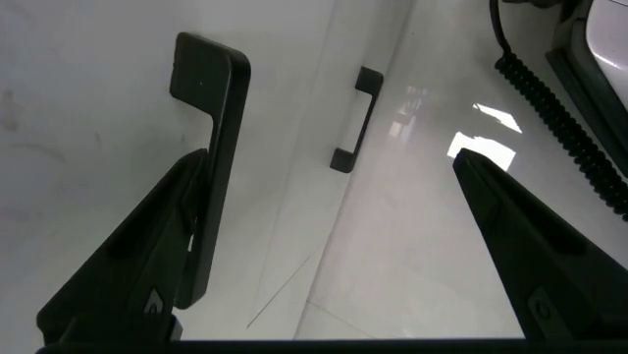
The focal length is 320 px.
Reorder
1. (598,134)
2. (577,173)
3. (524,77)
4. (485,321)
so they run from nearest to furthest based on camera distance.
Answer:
(598,134) → (524,77) → (577,173) → (485,321)

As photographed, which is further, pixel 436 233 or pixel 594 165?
pixel 436 233

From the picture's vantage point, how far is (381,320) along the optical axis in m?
0.583

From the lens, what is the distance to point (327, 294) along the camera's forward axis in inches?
23.74

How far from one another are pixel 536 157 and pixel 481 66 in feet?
0.478

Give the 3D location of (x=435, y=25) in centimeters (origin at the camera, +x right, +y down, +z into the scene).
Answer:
(16.2, -20.7, 42.6)

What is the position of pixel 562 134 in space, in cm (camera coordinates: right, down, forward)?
(25.6, -4.7, 32.7)

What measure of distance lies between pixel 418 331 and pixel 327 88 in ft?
1.590

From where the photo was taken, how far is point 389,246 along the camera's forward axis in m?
0.536

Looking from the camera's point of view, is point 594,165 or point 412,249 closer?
point 594,165

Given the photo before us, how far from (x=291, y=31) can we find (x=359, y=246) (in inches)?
16.63

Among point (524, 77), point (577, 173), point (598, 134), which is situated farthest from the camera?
point (577, 173)

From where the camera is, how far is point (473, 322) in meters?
0.524

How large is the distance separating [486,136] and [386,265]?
0.260 m

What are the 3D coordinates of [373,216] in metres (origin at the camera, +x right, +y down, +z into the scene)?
(0.099, 0.061, 0.530)

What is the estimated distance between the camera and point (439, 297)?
1.745 feet

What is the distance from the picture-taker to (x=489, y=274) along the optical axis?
19.53 inches

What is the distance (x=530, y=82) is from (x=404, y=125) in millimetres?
165

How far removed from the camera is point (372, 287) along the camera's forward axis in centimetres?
56.8

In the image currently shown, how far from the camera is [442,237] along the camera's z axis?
1.651 ft

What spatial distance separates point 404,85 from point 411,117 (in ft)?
0.155

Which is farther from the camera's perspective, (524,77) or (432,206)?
(432,206)

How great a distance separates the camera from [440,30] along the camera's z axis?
42.6cm
